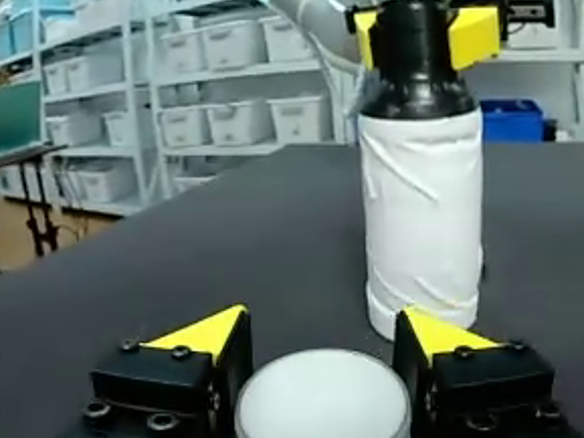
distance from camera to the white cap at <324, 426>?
About 0.08 metres.
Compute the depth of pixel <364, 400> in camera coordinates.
About 0.09 metres.
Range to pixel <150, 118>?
It's 2.62 metres away.
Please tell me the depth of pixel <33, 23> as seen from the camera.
Around 2.74 metres.
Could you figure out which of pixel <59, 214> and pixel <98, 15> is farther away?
I'd go with pixel <59, 214>.
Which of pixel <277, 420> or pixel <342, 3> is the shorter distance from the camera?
The closer one is pixel <277, 420>.
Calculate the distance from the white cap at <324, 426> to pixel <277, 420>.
roughly 0.01 metres
